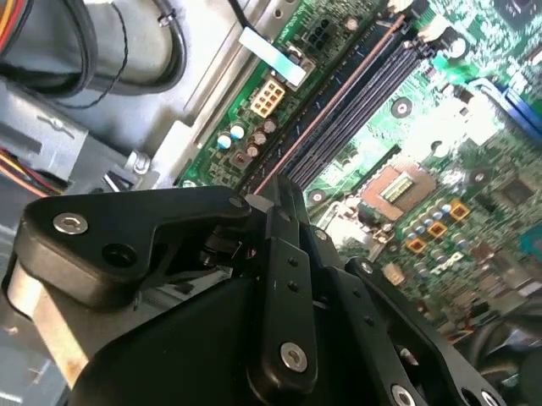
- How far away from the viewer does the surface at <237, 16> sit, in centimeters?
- 16.4 centimeters
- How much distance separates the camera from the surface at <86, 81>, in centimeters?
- 17.2 centimeters
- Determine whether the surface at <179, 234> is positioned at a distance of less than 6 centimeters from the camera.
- no
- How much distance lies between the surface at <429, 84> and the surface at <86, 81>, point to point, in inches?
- 7.3 inches
